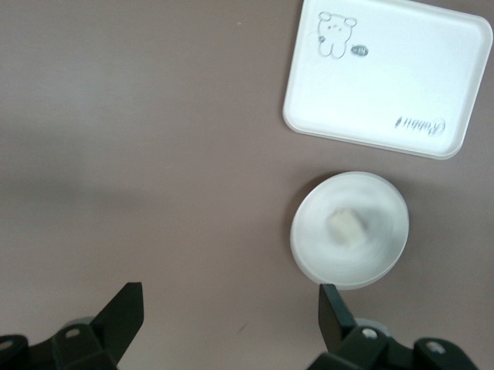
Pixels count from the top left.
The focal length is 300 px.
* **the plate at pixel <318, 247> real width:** 20.8cm
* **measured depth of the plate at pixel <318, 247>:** 51.3cm
